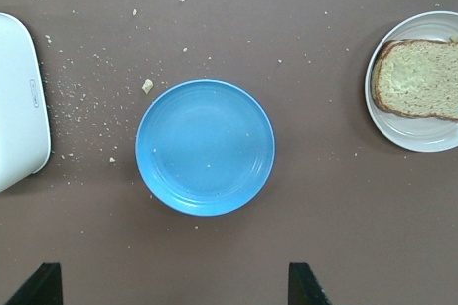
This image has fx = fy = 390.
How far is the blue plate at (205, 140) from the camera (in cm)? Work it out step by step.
Physical size ≈ 19.8 cm
Edge pixels: (136, 148), (274, 148)
Size in pixels = 274 − 136 = 138 px
Distance = focal length × physical size / size in pixels = 390 × 19.8 / 138 = 56.0 cm
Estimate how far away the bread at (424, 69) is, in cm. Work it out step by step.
Physical size ≈ 10.9 cm
Edge pixels: (420, 118), (428, 39)
Size in pixels = √((428 − 420)² + (118 − 39)²) = 79 px
Distance = focal length × physical size / size in pixels = 390 × 10.9 / 79 = 53.8 cm
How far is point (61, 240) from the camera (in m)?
0.595
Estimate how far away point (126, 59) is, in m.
0.553
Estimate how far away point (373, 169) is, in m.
0.580
